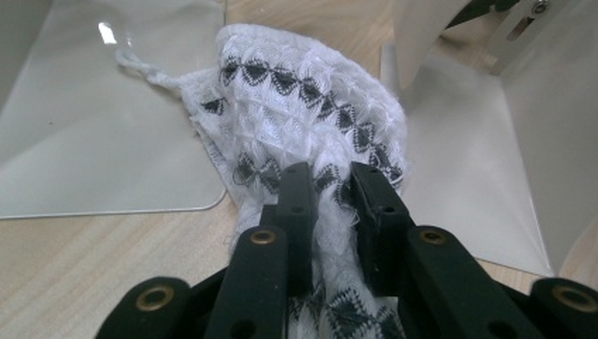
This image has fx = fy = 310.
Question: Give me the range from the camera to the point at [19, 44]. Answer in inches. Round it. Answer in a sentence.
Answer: The camera depth at the point at [19, 44] is 5 inches.

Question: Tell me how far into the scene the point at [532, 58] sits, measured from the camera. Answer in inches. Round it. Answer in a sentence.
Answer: The point at [532, 58] appears at a camera distance of 7 inches.

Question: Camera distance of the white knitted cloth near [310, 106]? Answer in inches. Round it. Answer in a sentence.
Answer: The z-distance from the camera to the white knitted cloth near [310, 106] is 4 inches.

